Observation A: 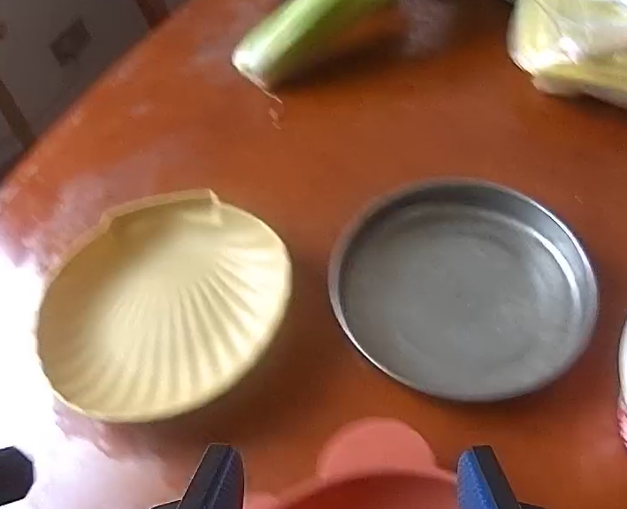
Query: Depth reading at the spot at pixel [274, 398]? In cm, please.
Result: 26.8 centimetres
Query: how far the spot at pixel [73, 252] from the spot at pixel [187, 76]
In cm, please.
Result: 21.3 centimetres
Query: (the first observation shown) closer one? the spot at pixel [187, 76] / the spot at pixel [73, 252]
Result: the spot at pixel [73, 252]
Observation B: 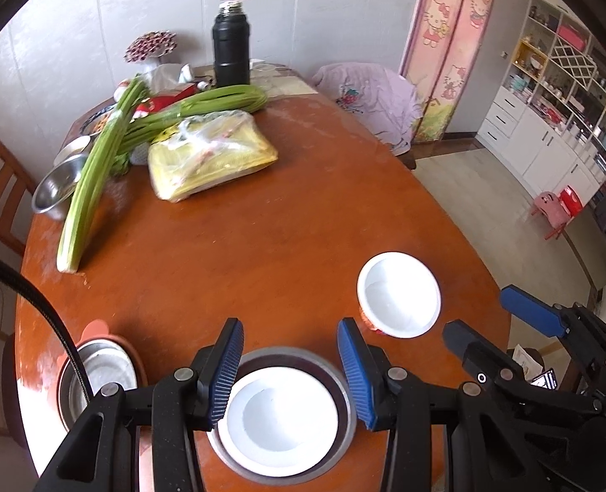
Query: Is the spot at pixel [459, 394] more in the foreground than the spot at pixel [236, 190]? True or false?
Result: true
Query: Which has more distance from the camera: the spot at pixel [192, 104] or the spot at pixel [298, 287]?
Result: the spot at pixel [192, 104]
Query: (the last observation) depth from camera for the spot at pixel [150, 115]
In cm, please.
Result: 40.8 centimetres
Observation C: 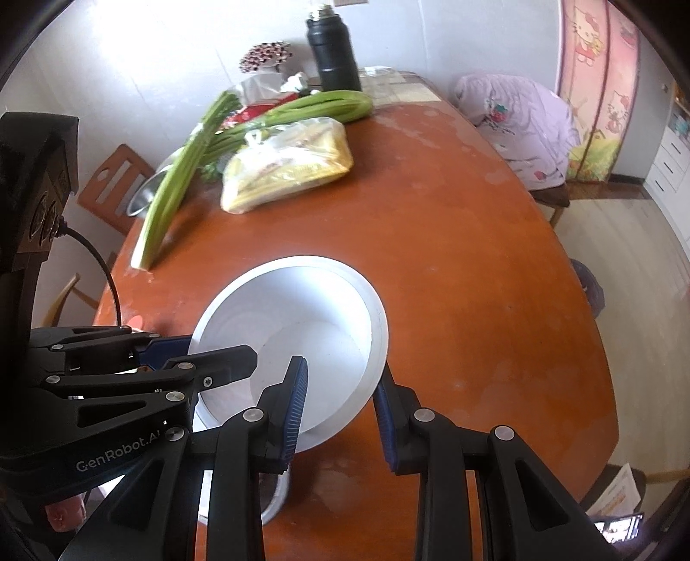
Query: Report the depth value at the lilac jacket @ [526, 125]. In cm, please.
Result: 75.0 centimetres
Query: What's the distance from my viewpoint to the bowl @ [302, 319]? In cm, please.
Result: 17.6 centimetres
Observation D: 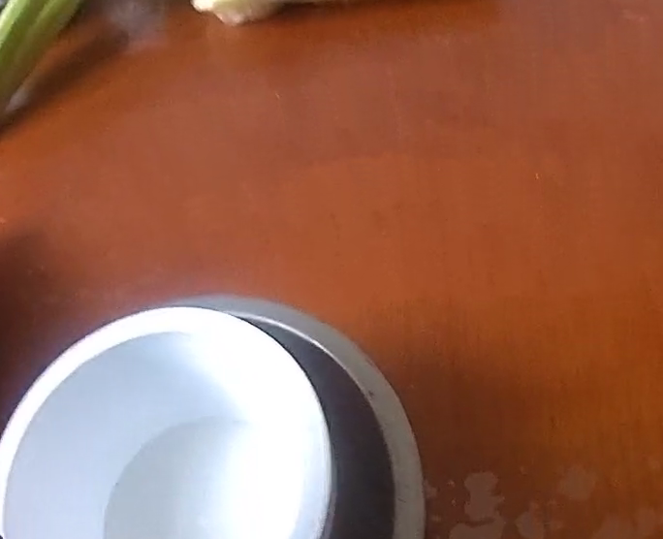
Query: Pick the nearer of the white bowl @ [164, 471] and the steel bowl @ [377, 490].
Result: the steel bowl
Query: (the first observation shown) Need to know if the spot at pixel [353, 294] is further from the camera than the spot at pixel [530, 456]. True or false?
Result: true
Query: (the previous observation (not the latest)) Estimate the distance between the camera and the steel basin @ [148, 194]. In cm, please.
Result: 48.7 centimetres
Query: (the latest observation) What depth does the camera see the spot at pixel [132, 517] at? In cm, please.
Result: 18.9 centimetres
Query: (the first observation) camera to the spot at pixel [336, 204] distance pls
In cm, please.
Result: 34.0 centimetres
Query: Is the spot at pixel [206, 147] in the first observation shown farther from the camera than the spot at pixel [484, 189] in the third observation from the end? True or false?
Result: false
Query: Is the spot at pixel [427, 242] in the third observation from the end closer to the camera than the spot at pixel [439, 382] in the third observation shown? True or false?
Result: false
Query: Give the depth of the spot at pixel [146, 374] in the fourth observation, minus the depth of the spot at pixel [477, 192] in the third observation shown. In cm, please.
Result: -14.3 centimetres
